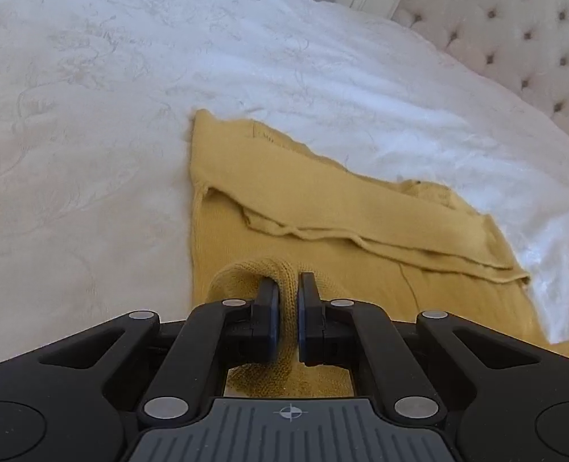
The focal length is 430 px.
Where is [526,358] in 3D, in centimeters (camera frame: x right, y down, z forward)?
(5.0, 2.8, 7.5)

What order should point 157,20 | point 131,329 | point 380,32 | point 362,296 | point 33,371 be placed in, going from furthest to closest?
1. point 380,32
2. point 157,20
3. point 362,296
4. point 131,329
5. point 33,371

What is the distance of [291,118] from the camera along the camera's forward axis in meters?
0.506

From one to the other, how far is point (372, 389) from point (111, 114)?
377 millimetres

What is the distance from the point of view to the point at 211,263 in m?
0.286

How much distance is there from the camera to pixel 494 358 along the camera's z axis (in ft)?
0.260

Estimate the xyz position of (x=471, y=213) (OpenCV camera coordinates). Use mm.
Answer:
(254, -20, 537)

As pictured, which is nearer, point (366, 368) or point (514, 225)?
point (366, 368)

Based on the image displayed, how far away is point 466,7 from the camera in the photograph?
1.227 metres

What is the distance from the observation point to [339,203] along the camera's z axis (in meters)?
0.410

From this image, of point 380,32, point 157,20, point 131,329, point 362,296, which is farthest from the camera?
point 380,32

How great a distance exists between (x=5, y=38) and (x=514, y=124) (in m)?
1.106

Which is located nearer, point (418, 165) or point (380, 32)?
point (418, 165)

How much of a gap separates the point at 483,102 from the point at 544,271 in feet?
2.128

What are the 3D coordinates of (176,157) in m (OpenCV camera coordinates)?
(-0.096, -0.064, 0.365)

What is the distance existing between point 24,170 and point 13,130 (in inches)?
2.20

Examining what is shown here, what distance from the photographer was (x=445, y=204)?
0.521 metres

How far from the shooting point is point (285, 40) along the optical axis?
70.5 centimetres

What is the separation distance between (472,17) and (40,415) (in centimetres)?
156.4

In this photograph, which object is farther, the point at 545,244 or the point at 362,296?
the point at 545,244

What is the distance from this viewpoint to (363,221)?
40.5 cm

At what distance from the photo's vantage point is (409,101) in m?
0.718

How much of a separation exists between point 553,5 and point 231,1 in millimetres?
1110
